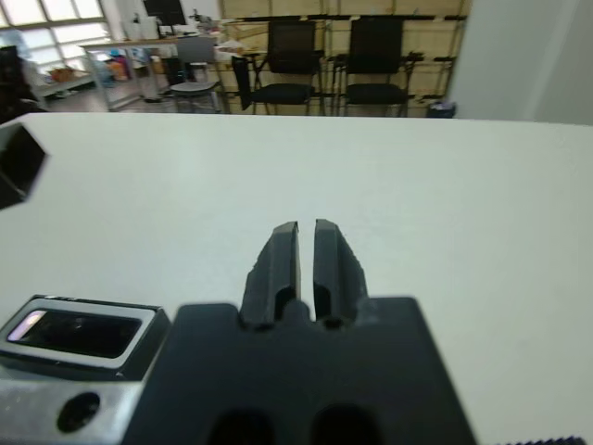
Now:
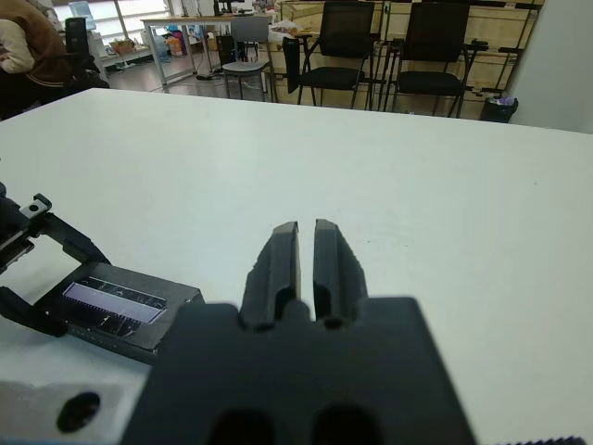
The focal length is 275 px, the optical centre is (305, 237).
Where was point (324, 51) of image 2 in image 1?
[273, 68]
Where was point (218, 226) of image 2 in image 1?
[186, 238]
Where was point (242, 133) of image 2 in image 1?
[201, 146]
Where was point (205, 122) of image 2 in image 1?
[159, 138]
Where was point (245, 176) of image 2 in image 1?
[209, 186]
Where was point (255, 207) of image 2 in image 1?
[224, 214]
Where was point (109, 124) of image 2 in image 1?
[53, 148]
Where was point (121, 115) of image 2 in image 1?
[66, 138]
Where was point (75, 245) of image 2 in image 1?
moved
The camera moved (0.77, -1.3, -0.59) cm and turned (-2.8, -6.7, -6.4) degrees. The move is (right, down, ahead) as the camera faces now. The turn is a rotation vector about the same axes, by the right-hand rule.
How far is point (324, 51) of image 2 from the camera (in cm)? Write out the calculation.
Match in image 1: (273, 68)
Lens distortion: small
With the camera's turn undone = (273, 68) rotated by (2.8, 6.7, 6.4) degrees = (325, 49)
Disparity in y = 49 - 51 = -2 px, too small to triangulate
Depth by eye ≈ 225.0 cm
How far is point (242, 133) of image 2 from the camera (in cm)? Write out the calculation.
Match in image 1: (201, 146)
Lens distortion: small
With the camera's turn undone = (201, 146) rotated by (2.8, 6.7, 6.4) degrees = (246, 125)
Disparity in y = 125 - 133 = -8 px, too small to triangulate
Depth by eye ≈ 47.6 cm
